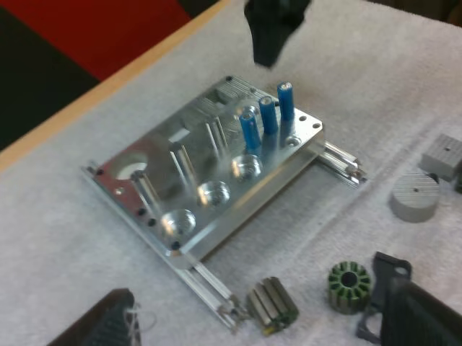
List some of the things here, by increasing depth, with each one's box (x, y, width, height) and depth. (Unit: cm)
green and silver gear: [328, 262, 43, 53], 42.9 cm
black plastic bracket: [356, 252, 56, 93], 45.2 cm
gray round block: [390, 174, 50, 49], 47.9 cm
blue cylinder: [240, 111, 21, 38], 49.7 cm
gray square block: [419, 134, 43, 48], 50.4 cm
blue cylinder: [259, 96, 19, 39], 50.8 cm
blue cylinder: [277, 82, 18, 39], 51.7 cm
metal assembly plate: [92, 77, 233, 192], 51.8 cm

